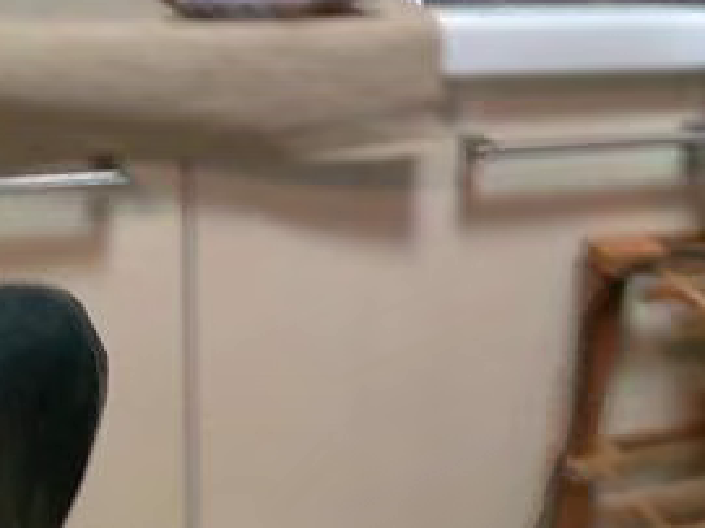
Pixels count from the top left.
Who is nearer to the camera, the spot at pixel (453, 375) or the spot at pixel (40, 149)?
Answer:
The spot at pixel (40, 149)
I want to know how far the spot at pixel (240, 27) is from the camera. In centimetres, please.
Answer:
~61.5 cm
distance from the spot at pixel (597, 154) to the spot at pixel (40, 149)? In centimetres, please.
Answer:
~38.2 cm
